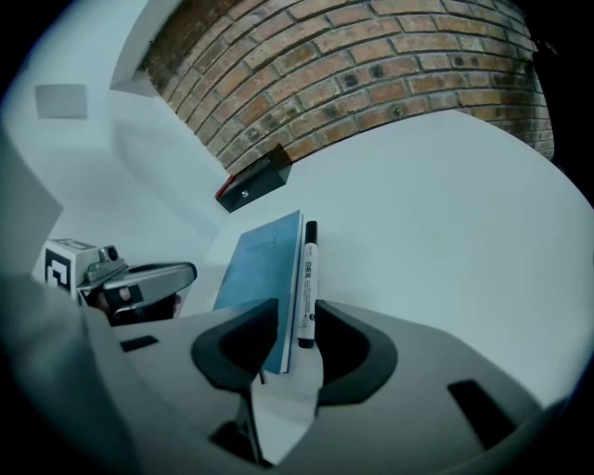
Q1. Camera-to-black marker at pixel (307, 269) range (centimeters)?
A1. Around 14.6 centimeters

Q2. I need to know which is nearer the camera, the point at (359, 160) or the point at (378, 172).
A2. The point at (378, 172)

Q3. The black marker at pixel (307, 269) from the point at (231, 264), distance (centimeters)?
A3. Around 16.6 centimeters

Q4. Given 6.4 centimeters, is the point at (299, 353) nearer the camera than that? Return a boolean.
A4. False

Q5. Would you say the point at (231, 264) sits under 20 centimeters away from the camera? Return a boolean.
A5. False

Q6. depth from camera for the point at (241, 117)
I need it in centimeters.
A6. Around 34.5 centimeters

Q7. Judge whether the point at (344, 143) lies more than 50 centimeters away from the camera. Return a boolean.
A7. False

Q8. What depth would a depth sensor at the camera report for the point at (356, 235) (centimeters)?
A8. Around 15.6 centimeters

